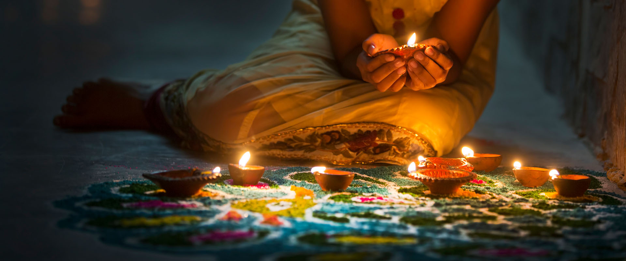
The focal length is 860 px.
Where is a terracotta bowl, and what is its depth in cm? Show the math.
Location: (181, 181)
Edges: (144, 177), (221, 176)
Size in pixels = sqrt((221 - 144)**2 + (177 - 176)**2) = 77 px
Real size ~ 12.0 cm
Distance from the camera = focal length * real size / size in pixels = 860 * 12.0 / 77 = 134.0 cm
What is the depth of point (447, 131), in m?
1.740
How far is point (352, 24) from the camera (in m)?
1.750
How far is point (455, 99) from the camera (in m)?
1.788
